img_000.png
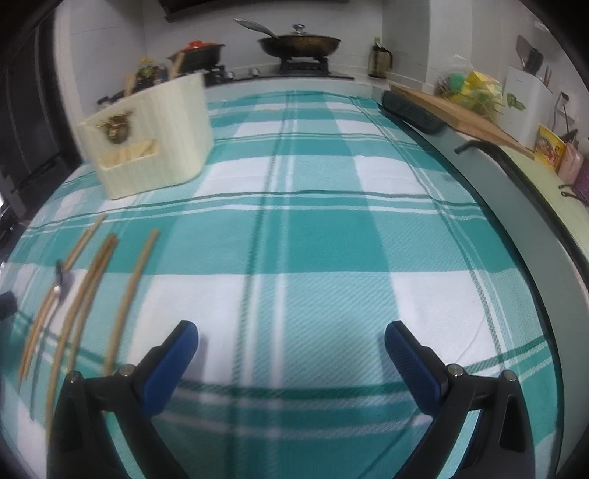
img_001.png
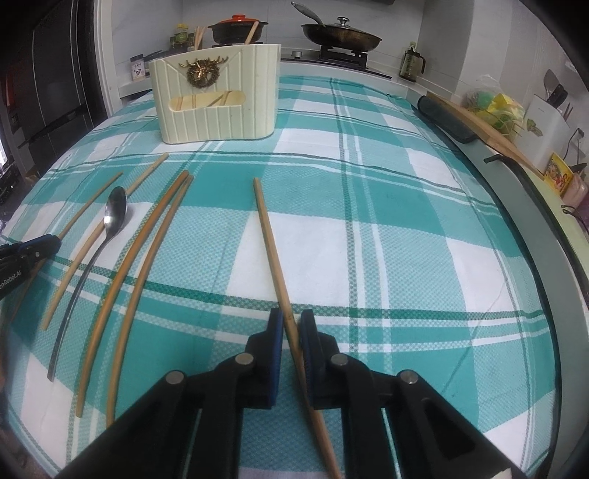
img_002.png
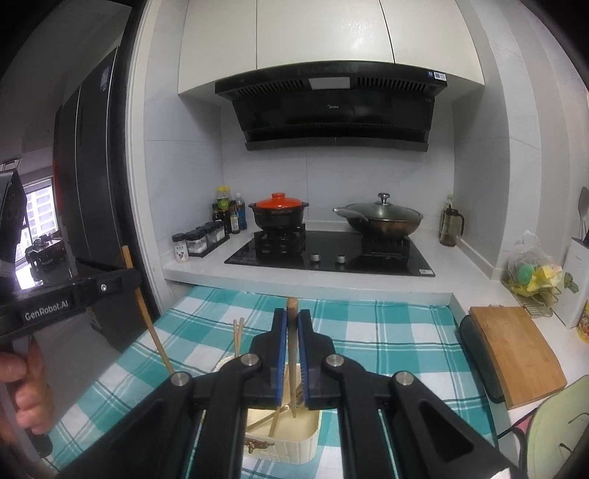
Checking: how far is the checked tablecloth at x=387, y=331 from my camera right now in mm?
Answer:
Approximately 513 mm.
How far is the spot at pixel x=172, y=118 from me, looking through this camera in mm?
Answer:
Approximately 730 mm.
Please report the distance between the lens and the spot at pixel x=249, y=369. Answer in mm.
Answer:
Approximately 73 mm.
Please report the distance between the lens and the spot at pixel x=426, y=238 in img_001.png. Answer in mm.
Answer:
Approximately 174 mm.
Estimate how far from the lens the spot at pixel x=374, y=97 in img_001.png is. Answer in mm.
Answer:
Approximately 478 mm.
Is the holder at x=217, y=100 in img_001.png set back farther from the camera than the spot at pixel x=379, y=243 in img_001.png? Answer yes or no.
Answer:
Yes.
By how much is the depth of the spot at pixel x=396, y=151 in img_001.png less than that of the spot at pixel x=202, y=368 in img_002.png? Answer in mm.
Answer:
159 mm.
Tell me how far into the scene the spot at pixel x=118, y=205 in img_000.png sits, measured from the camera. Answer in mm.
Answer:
Approximately 228 mm.
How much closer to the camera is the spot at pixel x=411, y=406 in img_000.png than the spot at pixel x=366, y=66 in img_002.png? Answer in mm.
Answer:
450 mm.
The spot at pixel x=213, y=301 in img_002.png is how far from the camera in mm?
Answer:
Approximately 674 mm.
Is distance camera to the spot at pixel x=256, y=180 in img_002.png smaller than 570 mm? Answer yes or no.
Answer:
No.
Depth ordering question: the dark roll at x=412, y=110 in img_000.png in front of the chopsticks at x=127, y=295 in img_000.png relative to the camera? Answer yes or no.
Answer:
No.
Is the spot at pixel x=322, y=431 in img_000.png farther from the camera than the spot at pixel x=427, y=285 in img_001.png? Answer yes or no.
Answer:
No.
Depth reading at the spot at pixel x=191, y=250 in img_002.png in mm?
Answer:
Approximately 880 mm.
